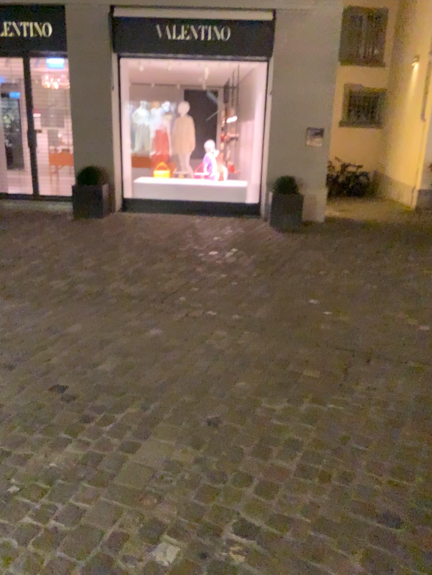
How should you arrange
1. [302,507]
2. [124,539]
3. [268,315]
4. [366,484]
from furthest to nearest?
1. [268,315]
2. [366,484]
3. [302,507]
4. [124,539]

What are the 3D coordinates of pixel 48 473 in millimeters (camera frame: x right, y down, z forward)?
(-686, 765, 2017)

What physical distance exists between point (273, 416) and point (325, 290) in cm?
227

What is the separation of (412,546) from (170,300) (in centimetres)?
284

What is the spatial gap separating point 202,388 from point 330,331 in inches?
51.4

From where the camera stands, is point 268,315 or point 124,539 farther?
point 268,315

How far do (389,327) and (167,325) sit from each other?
1.68 meters

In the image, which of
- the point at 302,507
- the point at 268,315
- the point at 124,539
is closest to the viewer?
the point at 124,539

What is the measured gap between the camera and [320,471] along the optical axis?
6.77ft

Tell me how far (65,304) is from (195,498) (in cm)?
250

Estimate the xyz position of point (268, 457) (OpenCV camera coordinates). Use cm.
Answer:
(23, 74, 215)

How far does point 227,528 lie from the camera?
5.80 feet

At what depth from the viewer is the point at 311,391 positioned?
9.00ft

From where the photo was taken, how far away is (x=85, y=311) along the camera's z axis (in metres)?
3.86

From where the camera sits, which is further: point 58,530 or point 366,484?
point 366,484

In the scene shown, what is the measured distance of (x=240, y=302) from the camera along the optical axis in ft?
13.8

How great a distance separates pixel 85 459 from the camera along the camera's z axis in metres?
2.10

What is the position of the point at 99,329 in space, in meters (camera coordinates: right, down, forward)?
(-0.84, 0.30, 3.51)

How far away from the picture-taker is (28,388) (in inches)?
105

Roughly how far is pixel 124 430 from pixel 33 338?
4.35ft

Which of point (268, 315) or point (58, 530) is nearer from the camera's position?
point (58, 530)

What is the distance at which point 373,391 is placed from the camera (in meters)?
2.77

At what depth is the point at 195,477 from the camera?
6.59 ft
